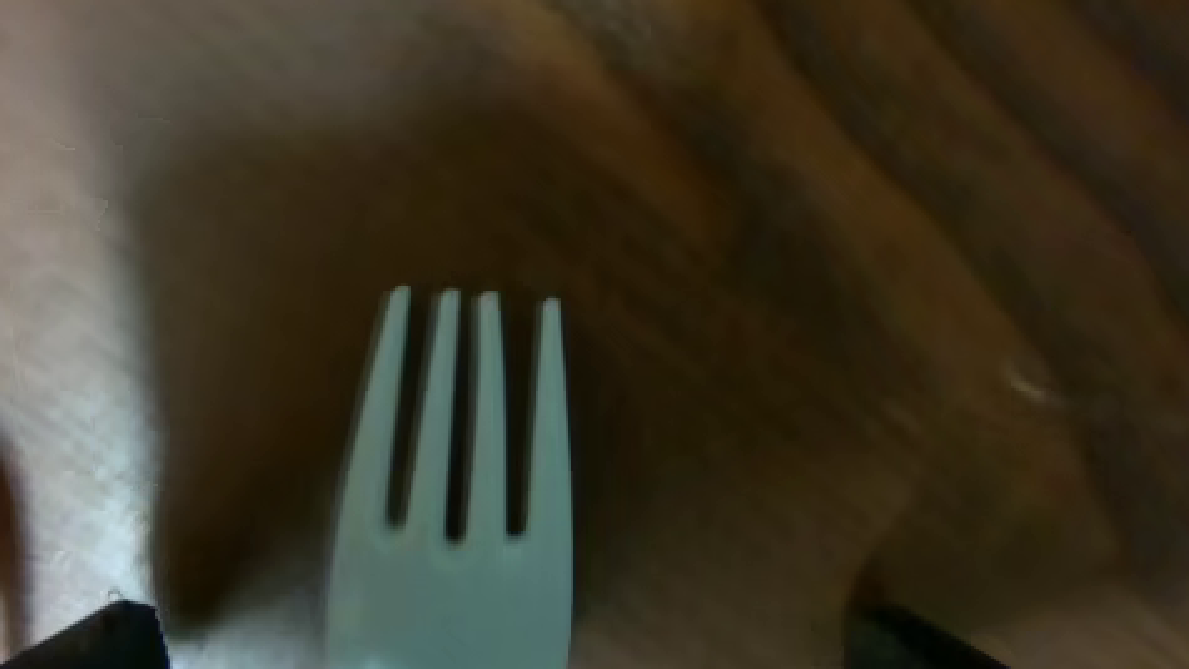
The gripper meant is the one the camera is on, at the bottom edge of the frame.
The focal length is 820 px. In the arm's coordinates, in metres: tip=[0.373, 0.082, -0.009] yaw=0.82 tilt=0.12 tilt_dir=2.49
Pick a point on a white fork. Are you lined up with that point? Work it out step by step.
White fork: at (449, 610)
Spot straight below the gripper: (490, 649)
Offset right in the image ~ -0.005 m
Offset up in the image ~ 0.012 m
Image right, in the arm's axes = (cos(yaw), sin(yaw)) = (cos(0.82), sin(0.82)) = (0.682, 0.731)
Image up, in the arm's axes = (-sin(yaw), cos(yaw)) = (-0.731, 0.682)
Move = offset right * image right + offset up * image up = -0.005 * (0.682, 0.731) + 0.012 * (-0.731, 0.682) = (-0.012, 0.005) m
Goal = tip + move = (0.373, 0.082) + (-0.012, 0.005) = (0.361, 0.087) m
Distance to move = sqrt((-0.012)**2 + 0.005**2) = 0.013 m
Lined up (within 0.02 m)? 0.013 < 0.02, so yes
